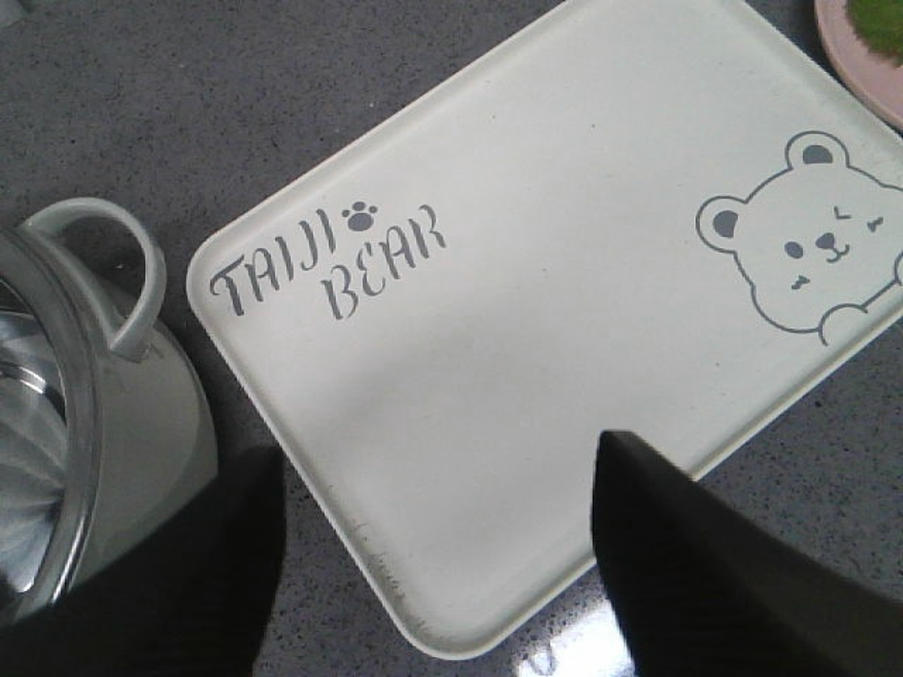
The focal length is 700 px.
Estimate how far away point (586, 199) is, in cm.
40.9
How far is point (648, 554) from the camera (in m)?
0.096
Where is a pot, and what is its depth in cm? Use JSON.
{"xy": [107, 444], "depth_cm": 25.3}
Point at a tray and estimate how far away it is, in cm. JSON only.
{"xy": [628, 226], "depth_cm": 40.2}
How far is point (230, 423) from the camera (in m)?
0.385
